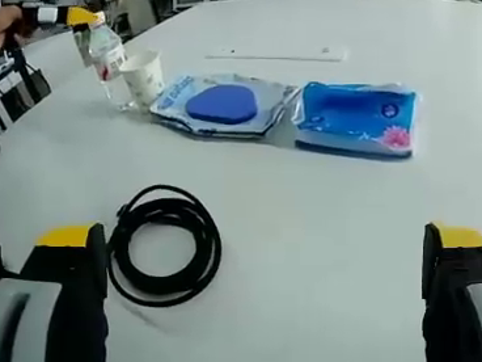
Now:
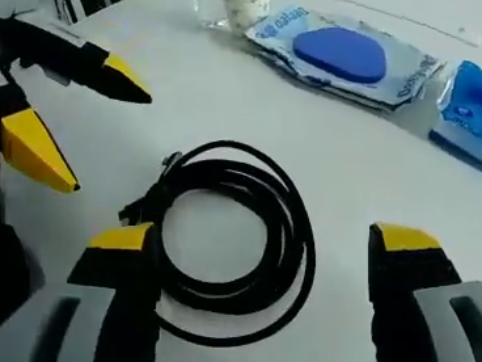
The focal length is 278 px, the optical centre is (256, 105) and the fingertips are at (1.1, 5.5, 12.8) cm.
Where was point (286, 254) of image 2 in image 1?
[205, 248]
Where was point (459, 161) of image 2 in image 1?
[324, 155]
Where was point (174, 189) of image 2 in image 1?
[129, 229]
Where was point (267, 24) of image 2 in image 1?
[165, 97]
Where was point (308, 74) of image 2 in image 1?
[200, 128]
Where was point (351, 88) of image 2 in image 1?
[232, 129]
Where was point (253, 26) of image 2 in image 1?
[154, 102]
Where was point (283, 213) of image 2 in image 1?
[201, 223]
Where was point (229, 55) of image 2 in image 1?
[141, 129]
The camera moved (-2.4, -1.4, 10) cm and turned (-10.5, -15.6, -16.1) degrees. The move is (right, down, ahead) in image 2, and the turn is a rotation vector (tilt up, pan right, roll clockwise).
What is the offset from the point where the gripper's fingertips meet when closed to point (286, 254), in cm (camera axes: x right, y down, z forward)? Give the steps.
Match in image 1: (205, 248)
Lens distortion: significant, but it mostly cancels in the depth
Without the rotation = (205, 248) rotated by (10.5, 15.6, 16.1) degrees = (254, 179)
Disparity in y = 179 - 254 = -75 px
Pixels from centre = 179 - 105 = 74 px
Depth = (focal length * move down - pixels from centre * move ahead) / disparity = (278 * (-1.4) - 74 * 10) / (-75) = (-389.2 - 740) / (-75) = -1129.2 / (-75) = 15.1 cm
Right of the camera ~ 1.8 cm
Down from the camera ~ 9.1 cm
From the fingertips = (right, down, depth) - fingertips = (1.8, 9.1, 15.1) - (1.1, 5.5, 12.8) = (0.7, 3.6, 2.3) cm
Would the fingertips close on that exact spot? no
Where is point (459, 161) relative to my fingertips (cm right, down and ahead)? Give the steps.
Match in image 1: (324, 155)
Lens distortion: too large to triangulate
Depth by eye ~ 18.3 cm
Right of the camera ~ 16.9 cm
Down from the camera ~ 4.7 cm
From the fingertips = (right, down, depth) - fingertips = (16.9, 4.7, 18.3) - (1.1, 5.5, 12.8) = (15.8, -0.8, 5.5) cm
Would the fingertips close on that exact spot? no
